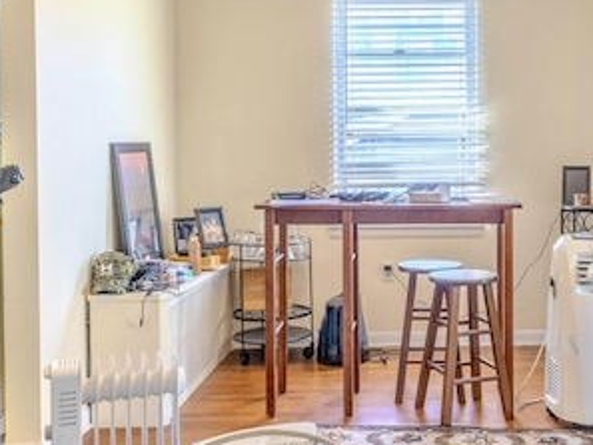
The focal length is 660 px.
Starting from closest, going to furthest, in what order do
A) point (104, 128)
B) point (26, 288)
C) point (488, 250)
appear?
point (26, 288)
point (104, 128)
point (488, 250)

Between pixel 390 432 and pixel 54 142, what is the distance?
1.81 meters

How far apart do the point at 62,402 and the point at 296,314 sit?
2.36m

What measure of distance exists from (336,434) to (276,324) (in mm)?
648

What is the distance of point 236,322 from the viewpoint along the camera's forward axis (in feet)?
13.9

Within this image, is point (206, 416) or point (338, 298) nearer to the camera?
point (206, 416)

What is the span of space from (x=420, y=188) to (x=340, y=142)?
1121mm

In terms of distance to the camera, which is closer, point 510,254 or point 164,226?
point 510,254

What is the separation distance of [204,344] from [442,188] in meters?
1.58

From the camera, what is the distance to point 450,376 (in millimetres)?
2818

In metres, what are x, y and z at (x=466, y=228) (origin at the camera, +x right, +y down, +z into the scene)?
(1.04, 0.04, 3.95)

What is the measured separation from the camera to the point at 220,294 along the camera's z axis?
3.99 metres

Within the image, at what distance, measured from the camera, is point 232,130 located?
420 centimetres

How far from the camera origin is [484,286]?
111 inches

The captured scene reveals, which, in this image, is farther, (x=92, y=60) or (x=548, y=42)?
(x=548, y=42)

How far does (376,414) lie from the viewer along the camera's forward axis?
3.10m

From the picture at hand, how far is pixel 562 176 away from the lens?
3807 mm

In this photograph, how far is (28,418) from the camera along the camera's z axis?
2.89 metres

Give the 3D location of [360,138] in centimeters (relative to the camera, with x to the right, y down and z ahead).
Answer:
(40, -52, 407)

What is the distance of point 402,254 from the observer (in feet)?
13.4

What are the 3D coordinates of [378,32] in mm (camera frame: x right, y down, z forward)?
(501, -1162, 3973)

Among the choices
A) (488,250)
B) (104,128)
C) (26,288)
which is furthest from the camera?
(488,250)

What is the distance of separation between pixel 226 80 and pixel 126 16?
32.4 inches
